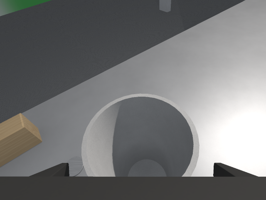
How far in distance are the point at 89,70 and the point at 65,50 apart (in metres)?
0.608

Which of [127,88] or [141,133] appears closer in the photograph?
[141,133]

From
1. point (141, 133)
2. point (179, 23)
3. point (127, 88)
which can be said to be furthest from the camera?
point (179, 23)

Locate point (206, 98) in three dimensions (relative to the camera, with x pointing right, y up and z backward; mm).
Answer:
(110, 2, -229)

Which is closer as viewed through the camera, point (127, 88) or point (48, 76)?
point (127, 88)

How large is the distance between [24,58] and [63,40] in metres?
0.528

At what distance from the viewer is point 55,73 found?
1606mm

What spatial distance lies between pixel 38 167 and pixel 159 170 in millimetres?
148

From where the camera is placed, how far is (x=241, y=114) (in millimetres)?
205

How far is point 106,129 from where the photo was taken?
0.117 m

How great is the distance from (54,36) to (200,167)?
8.379ft

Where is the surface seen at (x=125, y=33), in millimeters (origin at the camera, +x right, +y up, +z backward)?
(-100, 861, -2000)

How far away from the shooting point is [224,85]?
9.52 inches

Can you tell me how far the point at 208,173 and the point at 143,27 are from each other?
2.147 metres

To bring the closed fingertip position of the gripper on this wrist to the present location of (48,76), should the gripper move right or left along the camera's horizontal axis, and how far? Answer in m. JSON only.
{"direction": "left", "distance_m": 0.876}

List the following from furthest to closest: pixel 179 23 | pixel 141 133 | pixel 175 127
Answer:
pixel 179 23
pixel 141 133
pixel 175 127

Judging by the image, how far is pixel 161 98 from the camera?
4.28 inches

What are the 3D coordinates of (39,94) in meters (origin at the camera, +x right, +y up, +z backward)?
(-0.868, 0.056, -1.425)

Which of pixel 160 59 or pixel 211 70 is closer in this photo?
pixel 211 70

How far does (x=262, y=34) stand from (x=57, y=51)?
2047mm

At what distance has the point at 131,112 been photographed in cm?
12.3

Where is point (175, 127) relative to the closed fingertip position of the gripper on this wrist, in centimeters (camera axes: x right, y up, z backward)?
(2.6, 2.6, -1.1)

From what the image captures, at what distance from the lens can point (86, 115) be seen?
0.777 feet

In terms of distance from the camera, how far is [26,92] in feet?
4.817

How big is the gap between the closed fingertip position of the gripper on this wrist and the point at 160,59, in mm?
248

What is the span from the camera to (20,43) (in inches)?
86.56
